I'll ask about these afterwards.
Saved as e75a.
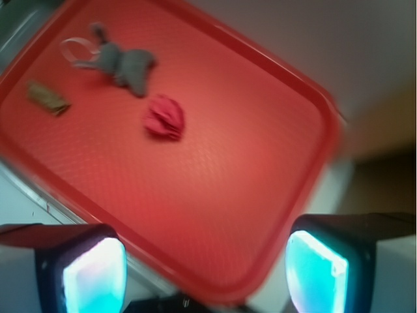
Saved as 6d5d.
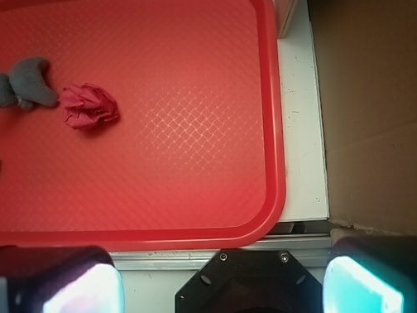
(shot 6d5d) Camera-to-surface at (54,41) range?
0.316 m
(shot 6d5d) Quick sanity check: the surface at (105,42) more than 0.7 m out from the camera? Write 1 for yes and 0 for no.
0
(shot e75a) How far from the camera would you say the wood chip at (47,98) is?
0.279 m
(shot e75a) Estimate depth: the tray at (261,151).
0.289 m
